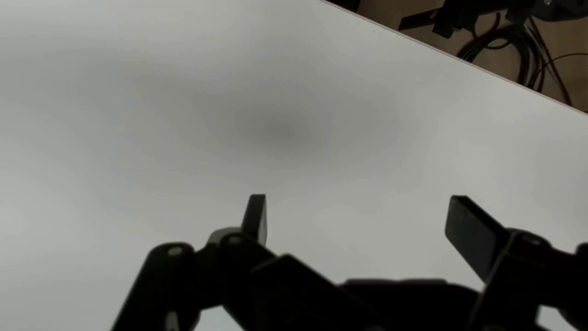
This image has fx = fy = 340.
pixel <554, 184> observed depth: 39.9 cm
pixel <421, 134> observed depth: 35.8 cm
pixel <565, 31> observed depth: 124.2 cm
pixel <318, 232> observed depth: 38.3 cm
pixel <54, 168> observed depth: 32.2 cm
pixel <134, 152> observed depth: 32.7 cm
